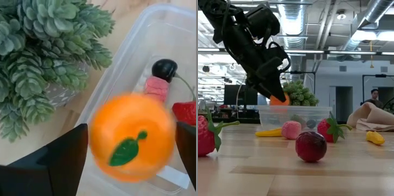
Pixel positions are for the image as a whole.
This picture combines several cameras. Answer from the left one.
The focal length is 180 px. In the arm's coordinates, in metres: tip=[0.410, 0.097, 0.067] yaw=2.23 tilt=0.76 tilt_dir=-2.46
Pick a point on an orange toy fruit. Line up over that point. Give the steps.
Orange toy fruit: at (132, 138)
Spot straight below the gripper: (130, 130)
Offset right in the image ≈ 0.000 m
Offset up in the image ≈ -0.009 m
Image right, in the arm's axes = (cos(yaw), sin(yaw)) = (cos(2.23), sin(2.23)) = (-0.612, 0.790)
Image up, in the arm's axes = (-sin(yaw), cos(yaw)) = (-0.790, -0.612)
Move = offset right · image right + offset up · image up = 0.000 · (-0.612, 0.790) + (-0.009) · (-0.790, -0.612) = (0.007, 0.006) m
Target = tip + move = (0.410, 0.097) + (0.007, 0.006) = (0.417, 0.103) m
Length of the move = √(0.007² + 0.006²) = 0.009 m
Lined up to begin with (within 0.02 m)? 0.009 < 0.02, so yes
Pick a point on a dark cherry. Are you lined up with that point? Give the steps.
Dark cherry: at (164, 69)
Spot straight below the gripper: (130, 130)
Offset right in the image ≈ 0.038 m
Offset up in the image ≈ 0.072 m
Image right, in the arm's axes = (cos(yaw), sin(yaw)) = (cos(2.23), sin(2.23)) = (-0.612, 0.790)
Image up, in the arm's axes = (-sin(yaw), cos(yaw)) = (-0.790, -0.612)
Move = offset right · image right + offset up · image up = 0.038 · (-0.612, 0.790) + 0.072 · (-0.790, -0.612) = (-0.080, -0.014) m
Target = tip + move = (0.410, 0.097) + (-0.080, -0.014) = (0.330, 0.083) m
Length of the move = √((-0.080)² + (-0.014)²) = 0.081 m
Lined up (within 0.02 m)? 0.081 ≥ 0.02, so no
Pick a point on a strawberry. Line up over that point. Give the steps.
Strawberry: at (191, 111)
Spot straight below the gripper: (130, 130)
Offset right in the image ≈ 0.057 m
Offset up in the image ≈ 0.027 m
Image right, in the arm's axes = (cos(yaw), sin(yaw)) = (cos(2.23), sin(2.23)) = (-0.612, 0.790)
Image up, in the arm's axes = (-sin(yaw), cos(yaw)) = (-0.790, -0.612)
Move = offset right · image right + offset up · image up = 0.057 · (-0.612, 0.790) + 0.027 · (-0.790, -0.612) = (-0.056, 0.029) m
Target = tip + move = (0.410, 0.097) + (-0.056, 0.029) = (0.354, 0.126) m
Length of the move = √((-0.056)² + 0.029²) = 0.063 m
Lined up to begin with (within 0.02 m)? 0.063 ≥ 0.02, so no
